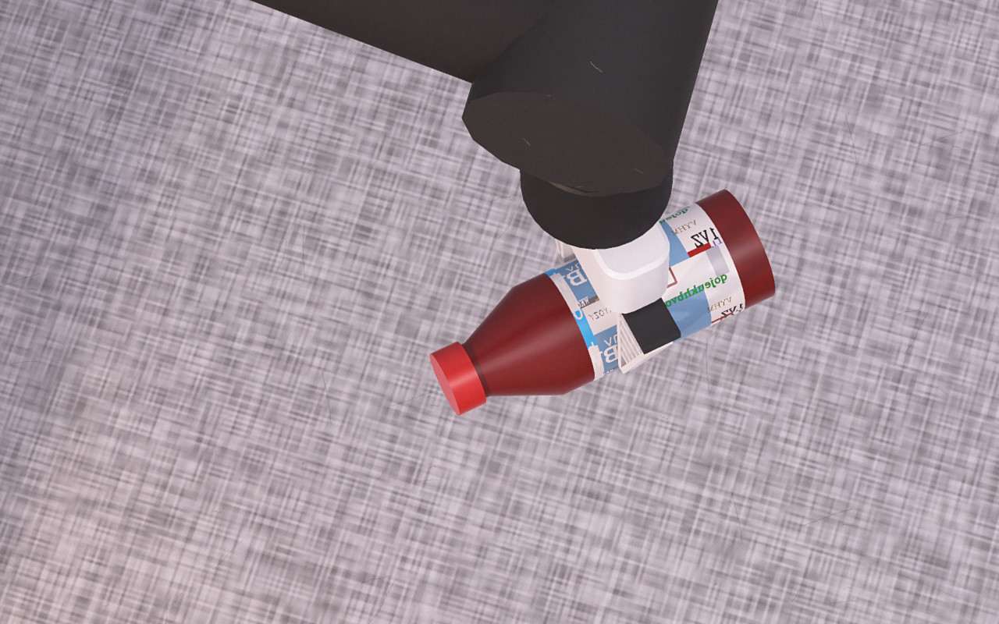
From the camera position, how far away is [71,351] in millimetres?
2530

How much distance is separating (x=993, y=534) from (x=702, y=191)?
308mm

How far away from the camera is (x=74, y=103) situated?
8.520ft

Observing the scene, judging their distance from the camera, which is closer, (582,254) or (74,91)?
(582,254)

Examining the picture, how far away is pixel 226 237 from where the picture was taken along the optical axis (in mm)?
2560

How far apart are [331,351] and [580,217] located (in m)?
1.050

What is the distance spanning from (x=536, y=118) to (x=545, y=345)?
0.260 meters

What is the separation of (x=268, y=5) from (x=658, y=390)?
1.152m

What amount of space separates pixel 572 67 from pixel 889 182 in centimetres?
122.6

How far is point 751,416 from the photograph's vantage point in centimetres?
251.0

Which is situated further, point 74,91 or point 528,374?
point 74,91

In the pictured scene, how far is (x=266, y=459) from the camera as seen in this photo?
250.1 centimetres

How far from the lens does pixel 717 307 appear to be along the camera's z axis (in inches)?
65.02

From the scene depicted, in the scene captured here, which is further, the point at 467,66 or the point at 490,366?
the point at 490,366

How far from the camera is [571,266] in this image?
1649 millimetres

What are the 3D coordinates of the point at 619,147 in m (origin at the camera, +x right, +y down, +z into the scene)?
(0.044, -0.060, 1.390)

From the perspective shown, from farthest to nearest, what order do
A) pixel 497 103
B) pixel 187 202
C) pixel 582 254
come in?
pixel 187 202, pixel 582 254, pixel 497 103

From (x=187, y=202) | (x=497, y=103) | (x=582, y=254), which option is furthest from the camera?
(x=187, y=202)

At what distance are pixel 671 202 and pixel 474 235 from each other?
0.135m

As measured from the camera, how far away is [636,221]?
59.22 inches

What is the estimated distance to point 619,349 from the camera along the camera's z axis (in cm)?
163.1

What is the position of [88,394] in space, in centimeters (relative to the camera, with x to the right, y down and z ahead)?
(-27.4, 5.5, 251.9)

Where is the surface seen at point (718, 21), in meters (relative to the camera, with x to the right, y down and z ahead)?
(0.151, -0.201, 2.616)
